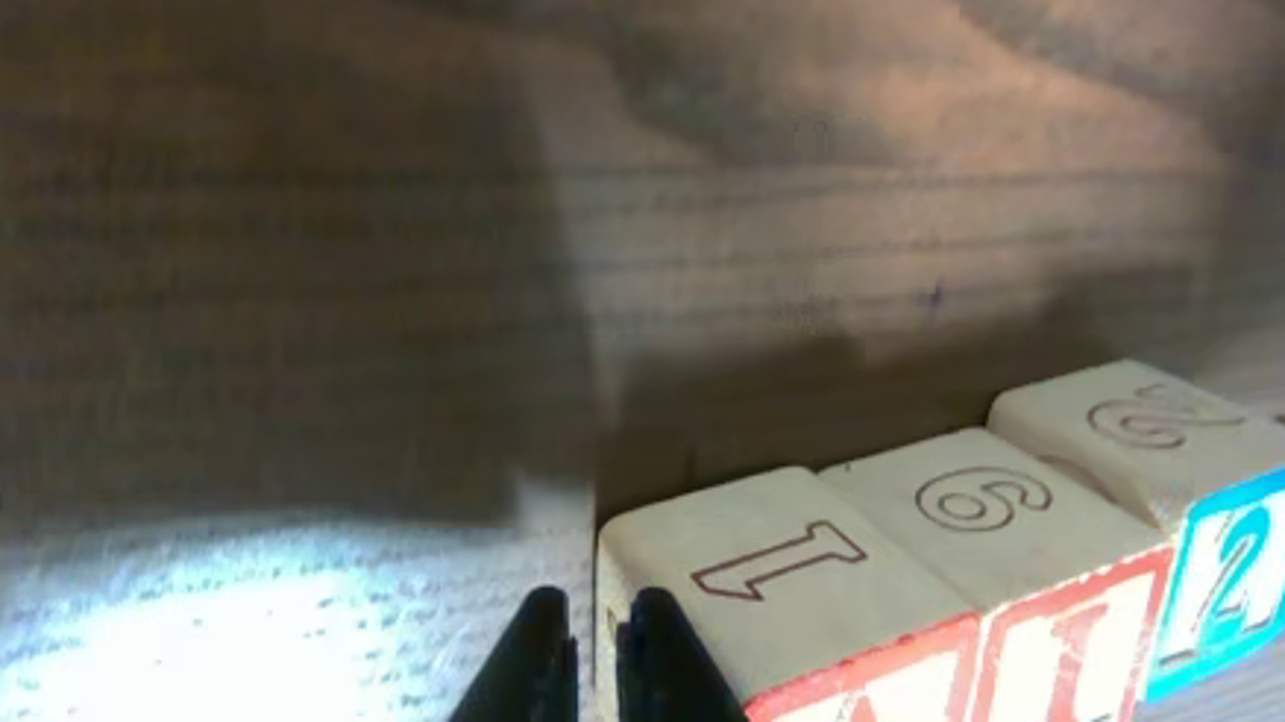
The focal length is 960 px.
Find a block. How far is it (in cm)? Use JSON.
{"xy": [1201, 465], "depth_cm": 11.5}
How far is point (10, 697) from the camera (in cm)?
8.8
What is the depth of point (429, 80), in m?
0.086
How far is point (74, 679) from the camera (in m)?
0.091
